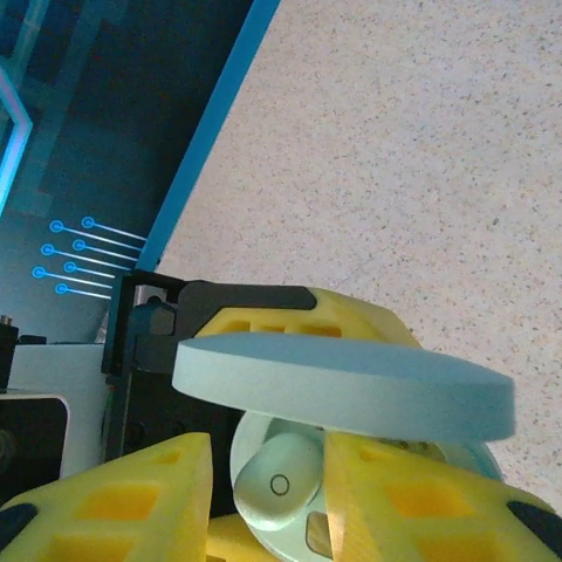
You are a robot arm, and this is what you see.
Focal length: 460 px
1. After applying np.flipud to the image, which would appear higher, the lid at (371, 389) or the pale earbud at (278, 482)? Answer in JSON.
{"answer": "the pale earbud"}
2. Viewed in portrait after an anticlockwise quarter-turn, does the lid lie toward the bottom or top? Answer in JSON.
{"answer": "top"}
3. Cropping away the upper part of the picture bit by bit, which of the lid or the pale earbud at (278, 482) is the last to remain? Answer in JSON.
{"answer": "the pale earbud"}
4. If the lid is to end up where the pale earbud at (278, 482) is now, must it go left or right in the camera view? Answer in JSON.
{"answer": "left"}
